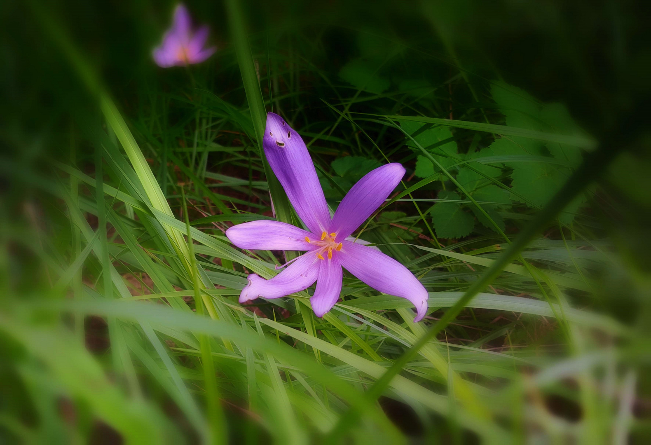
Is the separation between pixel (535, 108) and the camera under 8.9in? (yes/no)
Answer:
yes
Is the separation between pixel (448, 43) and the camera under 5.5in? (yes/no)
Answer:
no
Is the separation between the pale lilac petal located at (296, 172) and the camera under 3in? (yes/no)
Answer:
no
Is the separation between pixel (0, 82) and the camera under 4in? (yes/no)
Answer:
no
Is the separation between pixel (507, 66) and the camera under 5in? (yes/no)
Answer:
no
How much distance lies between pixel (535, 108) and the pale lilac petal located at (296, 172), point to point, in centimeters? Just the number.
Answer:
11.5
